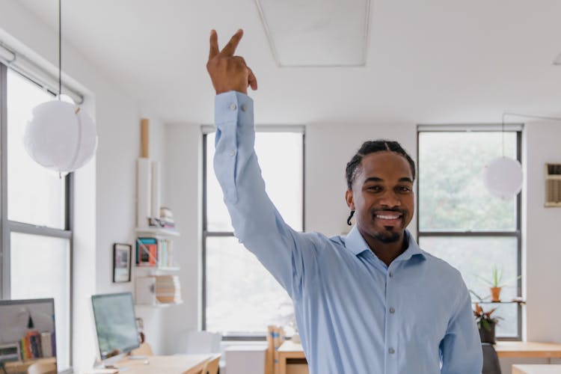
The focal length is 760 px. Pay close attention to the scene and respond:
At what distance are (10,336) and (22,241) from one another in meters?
1.33

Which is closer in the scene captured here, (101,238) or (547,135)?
(101,238)

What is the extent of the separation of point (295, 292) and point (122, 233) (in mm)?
4609

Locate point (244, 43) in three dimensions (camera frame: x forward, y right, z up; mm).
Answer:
(4715, -221, 896)

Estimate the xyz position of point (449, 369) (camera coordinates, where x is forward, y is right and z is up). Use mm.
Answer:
(1607, 358, -388)

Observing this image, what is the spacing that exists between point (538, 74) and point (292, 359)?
119 inches

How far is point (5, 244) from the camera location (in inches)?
160

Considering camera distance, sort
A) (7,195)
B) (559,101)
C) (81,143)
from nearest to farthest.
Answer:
1. (81,143)
2. (7,195)
3. (559,101)

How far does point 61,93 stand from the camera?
16.0 feet

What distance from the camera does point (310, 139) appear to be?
7.44m

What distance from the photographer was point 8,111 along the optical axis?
4.20 meters

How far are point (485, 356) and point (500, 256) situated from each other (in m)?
2.35

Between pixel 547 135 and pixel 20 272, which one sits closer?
pixel 20 272

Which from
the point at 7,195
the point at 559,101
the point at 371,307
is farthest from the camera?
the point at 559,101

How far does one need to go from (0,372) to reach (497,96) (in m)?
4.57

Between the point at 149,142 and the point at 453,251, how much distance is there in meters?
3.18

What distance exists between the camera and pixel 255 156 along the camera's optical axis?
124 centimetres

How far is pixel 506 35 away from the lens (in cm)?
455

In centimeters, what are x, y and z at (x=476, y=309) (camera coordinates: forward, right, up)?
(662, 171, -107)

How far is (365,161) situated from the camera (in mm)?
1552

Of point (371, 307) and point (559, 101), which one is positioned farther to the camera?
point (559, 101)

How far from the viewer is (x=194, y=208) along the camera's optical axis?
7.47 meters

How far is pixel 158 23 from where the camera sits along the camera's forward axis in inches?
170
